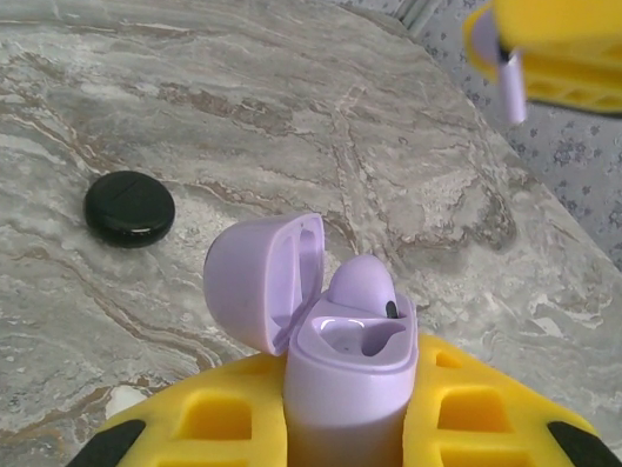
(1) Do you know how wide the puck seen at (x=129, y=206) is? Round it. Answer in a sentence.
Solution: The puck seen at (x=129, y=206) is approximately 5 cm in width.
(2) What's the length of the vector from the puck seen at (x=129, y=206) to the lilac charging case seen at (x=348, y=387)? Round it. Answer in a sentence.
Solution: The segment joining the puck seen at (x=129, y=206) and the lilac charging case seen at (x=348, y=387) has a length of 23 cm.
(3) How much distance separates the camera from the lilac charging case seen at (x=348, y=387)? Round it. Answer in a sentence.
Solution: The lilac charging case seen at (x=348, y=387) has a depth from the camera of 6 cm.
